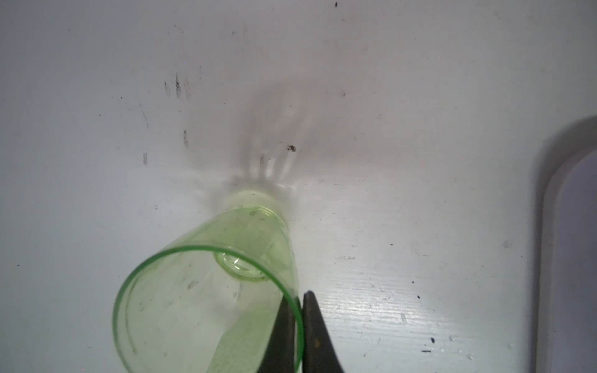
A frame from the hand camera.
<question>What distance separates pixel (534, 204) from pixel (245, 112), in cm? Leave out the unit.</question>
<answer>19.7</answer>
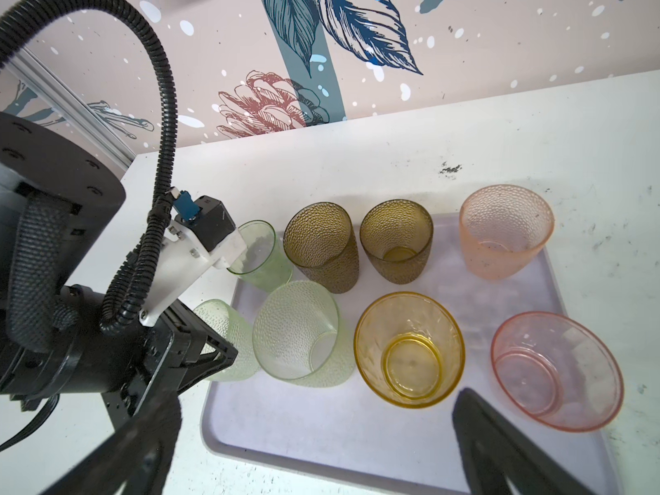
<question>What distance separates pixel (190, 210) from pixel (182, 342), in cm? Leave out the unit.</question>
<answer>8.6</answer>
